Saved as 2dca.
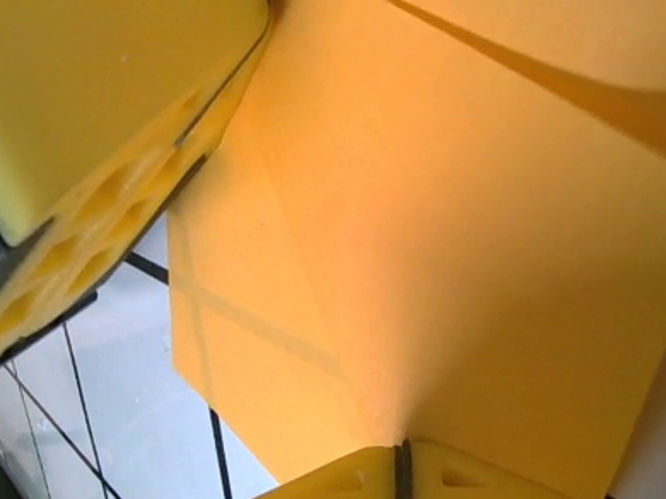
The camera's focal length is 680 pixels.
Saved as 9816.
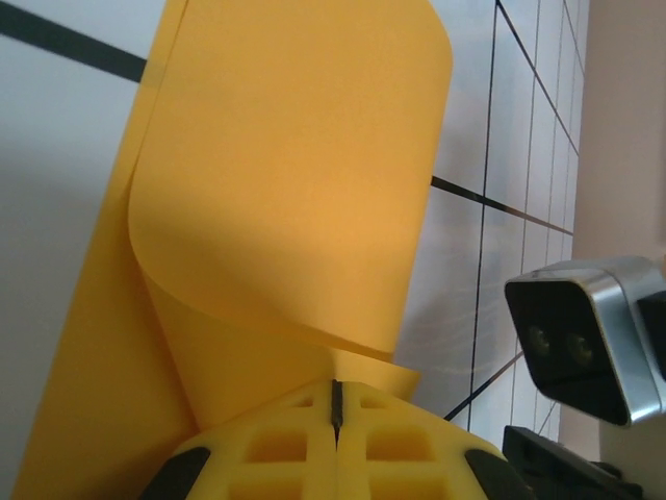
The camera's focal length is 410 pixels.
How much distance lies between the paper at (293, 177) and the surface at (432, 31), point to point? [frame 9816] 9 cm
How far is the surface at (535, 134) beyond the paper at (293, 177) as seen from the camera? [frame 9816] 21 cm
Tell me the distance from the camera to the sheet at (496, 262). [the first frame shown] 7 cm
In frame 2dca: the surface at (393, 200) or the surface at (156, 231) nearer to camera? the surface at (393, 200)
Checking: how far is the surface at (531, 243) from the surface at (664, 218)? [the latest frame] 36 cm
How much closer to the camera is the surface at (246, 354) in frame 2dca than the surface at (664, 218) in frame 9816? 40 cm
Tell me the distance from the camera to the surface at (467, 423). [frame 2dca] 8 cm
